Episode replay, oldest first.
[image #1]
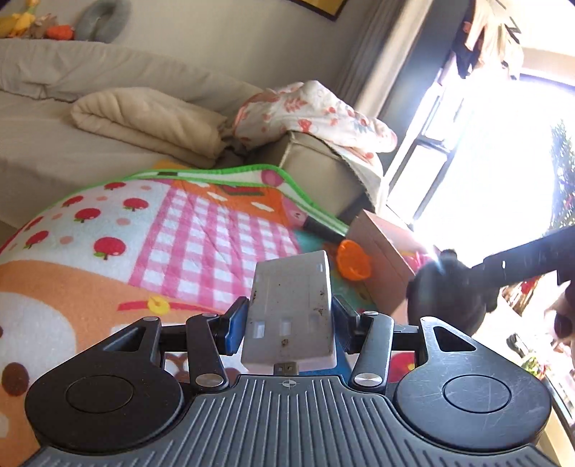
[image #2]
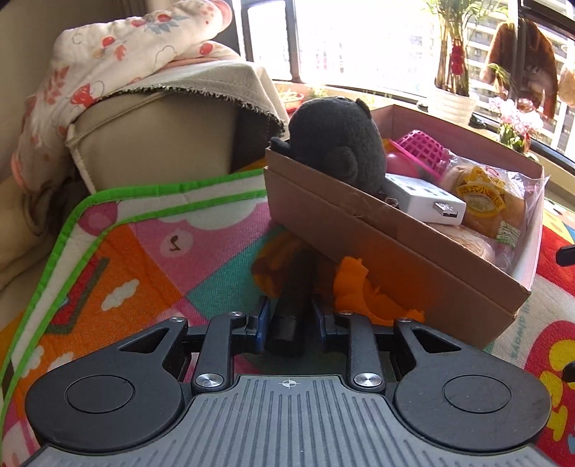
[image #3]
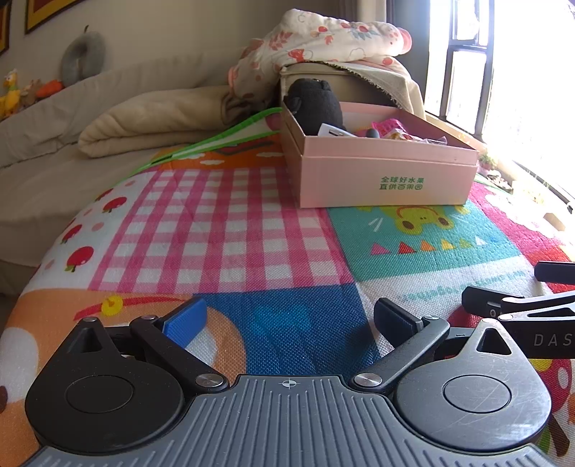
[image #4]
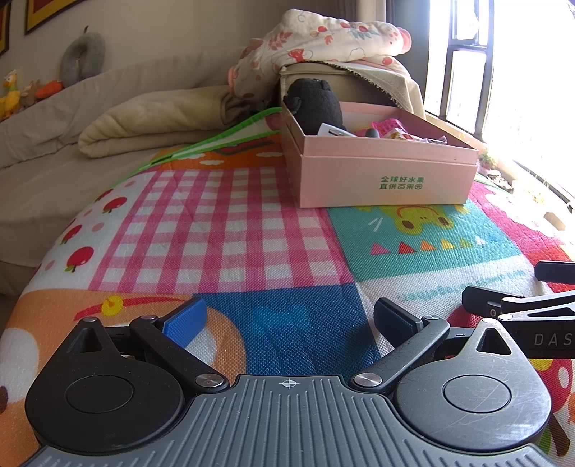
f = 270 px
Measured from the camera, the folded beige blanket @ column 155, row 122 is 55 cm away.
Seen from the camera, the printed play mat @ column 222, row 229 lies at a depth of 22 cm.
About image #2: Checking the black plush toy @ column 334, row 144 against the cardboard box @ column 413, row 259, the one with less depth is the cardboard box.
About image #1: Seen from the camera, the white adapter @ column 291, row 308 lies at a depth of 12 cm.
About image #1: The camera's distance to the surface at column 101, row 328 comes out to 14 cm.
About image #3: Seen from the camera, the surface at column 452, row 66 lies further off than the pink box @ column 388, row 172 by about 194 cm.
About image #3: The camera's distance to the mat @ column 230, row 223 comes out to 23 cm.
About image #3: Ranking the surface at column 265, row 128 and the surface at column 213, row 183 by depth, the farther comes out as the surface at column 265, row 128.
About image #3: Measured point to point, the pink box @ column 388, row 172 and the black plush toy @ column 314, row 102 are 14 cm apart.
